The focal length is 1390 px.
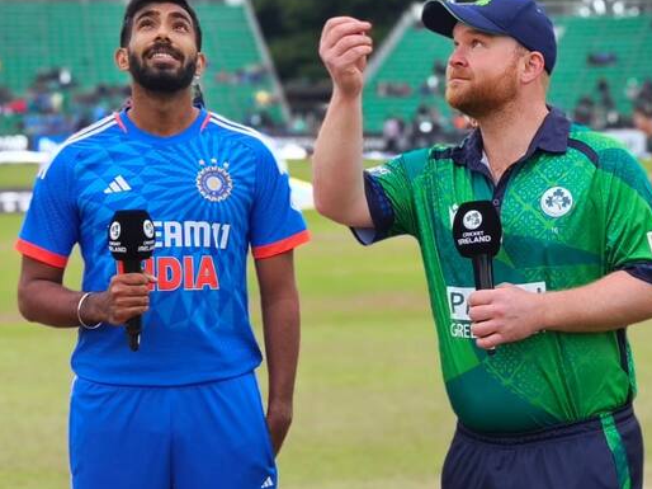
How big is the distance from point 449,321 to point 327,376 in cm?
719

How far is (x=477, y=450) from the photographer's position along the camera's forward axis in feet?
14.3

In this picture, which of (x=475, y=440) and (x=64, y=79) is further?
(x=64, y=79)

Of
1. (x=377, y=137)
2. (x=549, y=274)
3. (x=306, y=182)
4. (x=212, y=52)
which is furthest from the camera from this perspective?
(x=212, y=52)

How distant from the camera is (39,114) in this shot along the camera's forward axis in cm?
5818

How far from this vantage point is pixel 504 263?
4.27 m

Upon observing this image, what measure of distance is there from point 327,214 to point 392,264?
15.4 meters

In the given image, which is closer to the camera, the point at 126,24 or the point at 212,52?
the point at 126,24

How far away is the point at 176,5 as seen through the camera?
4.79 metres

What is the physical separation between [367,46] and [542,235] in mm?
785

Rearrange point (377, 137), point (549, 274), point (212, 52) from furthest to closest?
point (212, 52), point (377, 137), point (549, 274)

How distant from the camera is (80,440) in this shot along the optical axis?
15.1 feet

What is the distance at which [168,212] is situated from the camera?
461 centimetres

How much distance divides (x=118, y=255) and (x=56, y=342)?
30.1 feet

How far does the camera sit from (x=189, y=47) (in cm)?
476

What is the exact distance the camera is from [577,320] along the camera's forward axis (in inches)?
163

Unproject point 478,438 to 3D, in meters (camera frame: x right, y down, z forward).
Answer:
(0.48, 0.61, 4.39)

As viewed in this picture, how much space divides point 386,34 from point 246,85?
46.6 feet

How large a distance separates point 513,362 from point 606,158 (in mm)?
694

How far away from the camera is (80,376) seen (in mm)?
4689

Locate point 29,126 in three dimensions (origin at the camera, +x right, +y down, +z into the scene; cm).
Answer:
(-1173, -468, 5529)

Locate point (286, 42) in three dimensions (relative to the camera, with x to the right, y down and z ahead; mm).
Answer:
(-2176, -10971, 75519)

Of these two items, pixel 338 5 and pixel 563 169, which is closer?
pixel 563 169
